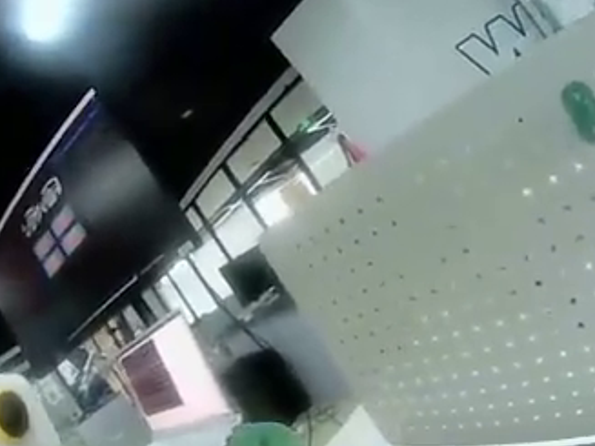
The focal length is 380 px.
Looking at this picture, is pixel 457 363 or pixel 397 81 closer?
pixel 457 363

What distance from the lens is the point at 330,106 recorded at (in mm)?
3003

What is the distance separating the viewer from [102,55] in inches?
86.56

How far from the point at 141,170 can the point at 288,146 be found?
3874 mm

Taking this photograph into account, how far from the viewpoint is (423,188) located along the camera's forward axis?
0.326m

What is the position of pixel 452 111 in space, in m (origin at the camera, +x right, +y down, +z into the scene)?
(0.123, -0.092, 0.283)

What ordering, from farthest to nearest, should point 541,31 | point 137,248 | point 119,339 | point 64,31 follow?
point 119,339 → point 541,31 → point 64,31 → point 137,248

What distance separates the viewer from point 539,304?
288 mm

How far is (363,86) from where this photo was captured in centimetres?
279.3

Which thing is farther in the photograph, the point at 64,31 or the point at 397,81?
the point at 397,81

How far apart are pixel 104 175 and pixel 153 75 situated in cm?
252.5

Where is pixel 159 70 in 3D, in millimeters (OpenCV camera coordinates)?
(-1029, -1237, 2719)

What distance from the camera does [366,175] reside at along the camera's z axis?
1.172ft

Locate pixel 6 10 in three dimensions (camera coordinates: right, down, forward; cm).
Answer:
(-144.6, -123.5, 136.9)

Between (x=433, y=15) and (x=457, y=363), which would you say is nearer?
(x=457, y=363)

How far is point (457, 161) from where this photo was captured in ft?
0.973

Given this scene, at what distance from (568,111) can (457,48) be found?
102.48 inches

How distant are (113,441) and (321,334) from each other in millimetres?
4048

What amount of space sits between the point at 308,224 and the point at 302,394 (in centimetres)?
252.7

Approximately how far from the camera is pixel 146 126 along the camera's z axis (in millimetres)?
3360

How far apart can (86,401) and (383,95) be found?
202.32 inches

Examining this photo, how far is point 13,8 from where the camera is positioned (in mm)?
1383

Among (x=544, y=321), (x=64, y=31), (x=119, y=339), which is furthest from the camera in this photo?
(x=119, y=339)
